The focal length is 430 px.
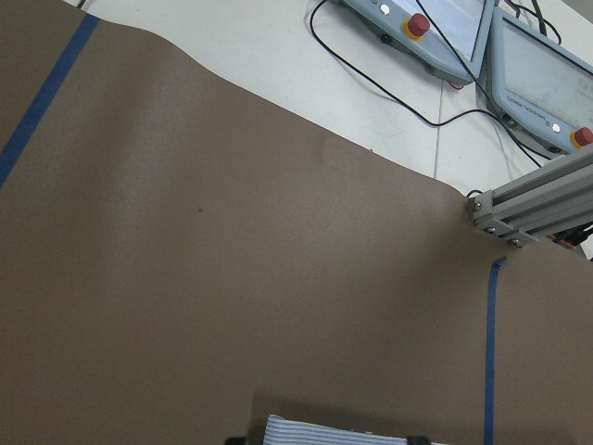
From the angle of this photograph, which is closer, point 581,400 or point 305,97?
point 581,400

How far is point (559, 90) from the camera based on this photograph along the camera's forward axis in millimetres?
726

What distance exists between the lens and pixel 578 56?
2.858 feet

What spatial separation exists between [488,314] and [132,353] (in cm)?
30.5

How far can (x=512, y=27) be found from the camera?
2.384ft

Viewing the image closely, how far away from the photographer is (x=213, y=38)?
49.3 cm

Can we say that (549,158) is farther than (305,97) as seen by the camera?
Yes

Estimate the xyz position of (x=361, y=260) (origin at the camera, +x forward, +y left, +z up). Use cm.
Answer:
(35.3, -5.3, -2.9)

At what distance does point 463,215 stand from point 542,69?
47.0cm

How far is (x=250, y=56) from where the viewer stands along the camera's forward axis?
50.8 centimetres

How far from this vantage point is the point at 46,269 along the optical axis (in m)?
0.253

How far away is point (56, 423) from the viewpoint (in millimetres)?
232

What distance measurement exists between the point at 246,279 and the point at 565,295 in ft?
1.148

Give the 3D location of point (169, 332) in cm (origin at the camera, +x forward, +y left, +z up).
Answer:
(27.1, 8.0, -6.8)

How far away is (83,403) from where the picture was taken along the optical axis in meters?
0.240

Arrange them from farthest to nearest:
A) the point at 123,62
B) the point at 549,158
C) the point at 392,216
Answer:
the point at 549,158 > the point at 392,216 > the point at 123,62

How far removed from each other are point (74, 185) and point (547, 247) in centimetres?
45.2

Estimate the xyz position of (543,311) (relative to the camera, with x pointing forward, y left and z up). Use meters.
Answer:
(0.426, -0.244, -0.085)

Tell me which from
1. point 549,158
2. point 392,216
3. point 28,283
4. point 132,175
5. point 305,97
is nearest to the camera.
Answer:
point 28,283

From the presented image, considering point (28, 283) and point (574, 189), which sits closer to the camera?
point (28, 283)

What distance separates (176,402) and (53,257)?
114 millimetres

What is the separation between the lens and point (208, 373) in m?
0.274

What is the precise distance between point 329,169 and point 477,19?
494 millimetres
